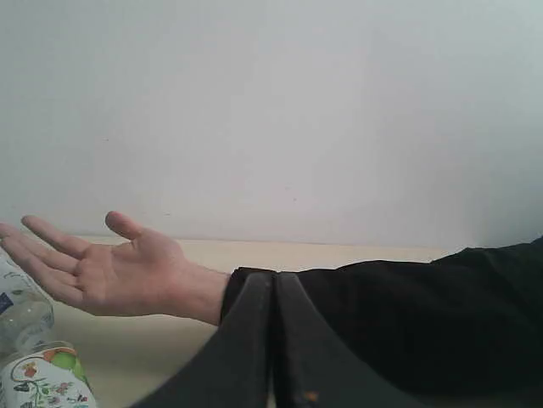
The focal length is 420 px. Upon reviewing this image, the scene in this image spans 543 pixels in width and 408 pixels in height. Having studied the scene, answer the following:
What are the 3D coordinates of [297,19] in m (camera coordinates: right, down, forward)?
(0.039, -0.240, 0.600)

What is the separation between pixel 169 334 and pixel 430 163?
475mm

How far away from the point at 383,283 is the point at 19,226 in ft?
2.069

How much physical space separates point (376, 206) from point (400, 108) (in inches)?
6.61

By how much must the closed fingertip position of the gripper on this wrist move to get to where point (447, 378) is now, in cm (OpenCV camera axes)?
(12.7, 10.5, 18.7)

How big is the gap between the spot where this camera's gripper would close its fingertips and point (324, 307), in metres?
0.209

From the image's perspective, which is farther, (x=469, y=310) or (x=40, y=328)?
(x=40, y=328)

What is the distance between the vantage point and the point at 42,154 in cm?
66.2

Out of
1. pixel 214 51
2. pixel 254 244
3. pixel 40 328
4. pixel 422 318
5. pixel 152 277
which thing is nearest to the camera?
pixel 422 318

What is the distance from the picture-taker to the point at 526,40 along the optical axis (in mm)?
620

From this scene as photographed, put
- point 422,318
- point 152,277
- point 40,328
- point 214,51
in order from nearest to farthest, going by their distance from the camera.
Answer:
point 422,318
point 152,277
point 40,328
point 214,51

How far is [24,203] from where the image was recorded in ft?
2.262

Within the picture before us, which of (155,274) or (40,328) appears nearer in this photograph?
(155,274)

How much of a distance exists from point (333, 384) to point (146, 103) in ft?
2.049

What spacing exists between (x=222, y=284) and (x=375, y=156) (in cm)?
41.0

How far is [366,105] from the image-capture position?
2.123 feet

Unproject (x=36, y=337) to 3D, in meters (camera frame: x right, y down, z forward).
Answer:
(-0.225, 0.143, 0.405)

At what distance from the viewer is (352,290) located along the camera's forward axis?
32.6 centimetres

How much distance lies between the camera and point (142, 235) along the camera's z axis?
1.219 ft

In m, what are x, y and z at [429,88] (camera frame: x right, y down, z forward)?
(0.243, -0.150, 0.641)

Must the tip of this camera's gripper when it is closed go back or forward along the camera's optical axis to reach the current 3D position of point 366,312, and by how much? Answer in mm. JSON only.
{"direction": "forward", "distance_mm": 194}

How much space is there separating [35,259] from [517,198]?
712 millimetres

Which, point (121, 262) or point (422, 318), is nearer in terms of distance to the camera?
point (422, 318)

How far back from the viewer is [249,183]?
0.688m

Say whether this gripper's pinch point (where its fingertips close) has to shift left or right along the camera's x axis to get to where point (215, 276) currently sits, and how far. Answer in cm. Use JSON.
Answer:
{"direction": "left", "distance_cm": 4.8}

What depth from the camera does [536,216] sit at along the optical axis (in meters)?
0.725

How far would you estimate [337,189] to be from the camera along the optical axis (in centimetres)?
69.6
